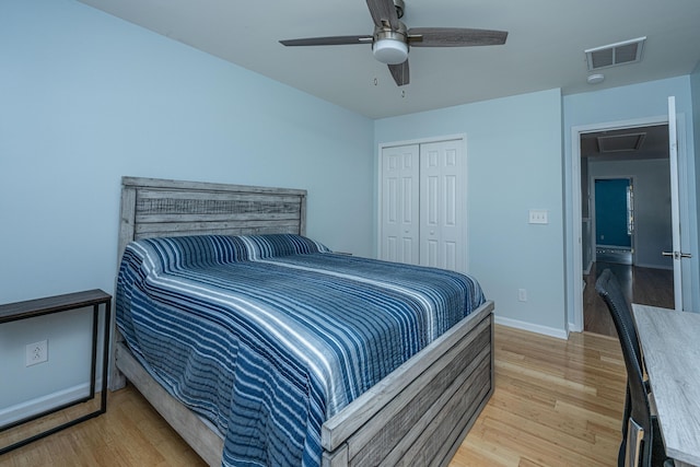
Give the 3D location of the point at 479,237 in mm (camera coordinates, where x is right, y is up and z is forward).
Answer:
(1446, -49, 3549)

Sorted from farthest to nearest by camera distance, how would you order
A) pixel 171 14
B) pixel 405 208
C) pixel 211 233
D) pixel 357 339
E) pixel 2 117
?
1. pixel 405 208
2. pixel 211 233
3. pixel 171 14
4. pixel 2 117
5. pixel 357 339

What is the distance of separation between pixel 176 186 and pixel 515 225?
10.4 ft

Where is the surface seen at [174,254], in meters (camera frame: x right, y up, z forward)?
(-1.10, -0.13, 1.99)

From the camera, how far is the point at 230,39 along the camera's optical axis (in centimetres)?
235

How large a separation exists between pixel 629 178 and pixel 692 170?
5.39 metres

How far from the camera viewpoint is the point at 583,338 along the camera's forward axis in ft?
10.0

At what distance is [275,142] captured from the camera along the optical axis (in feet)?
10.0

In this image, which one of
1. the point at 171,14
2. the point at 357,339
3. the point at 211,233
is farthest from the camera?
the point at 211,233

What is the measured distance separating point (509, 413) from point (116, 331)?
98.5 inches

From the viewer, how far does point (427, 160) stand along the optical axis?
3.94 m

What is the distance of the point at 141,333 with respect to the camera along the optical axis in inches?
66.7

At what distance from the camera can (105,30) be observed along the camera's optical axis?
2049mm

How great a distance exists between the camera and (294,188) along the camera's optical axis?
3.26m

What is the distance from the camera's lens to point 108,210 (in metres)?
2.08

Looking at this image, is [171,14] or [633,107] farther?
[633,107]

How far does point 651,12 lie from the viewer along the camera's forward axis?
194cm

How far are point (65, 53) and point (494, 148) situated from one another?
361 cm

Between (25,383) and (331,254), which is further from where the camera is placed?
(331,254)

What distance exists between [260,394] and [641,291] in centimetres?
609

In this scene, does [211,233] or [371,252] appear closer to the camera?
[211,233]

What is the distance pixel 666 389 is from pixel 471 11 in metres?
2.12

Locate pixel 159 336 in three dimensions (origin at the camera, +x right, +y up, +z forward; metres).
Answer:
(-0.94, -0.50, 1.56)
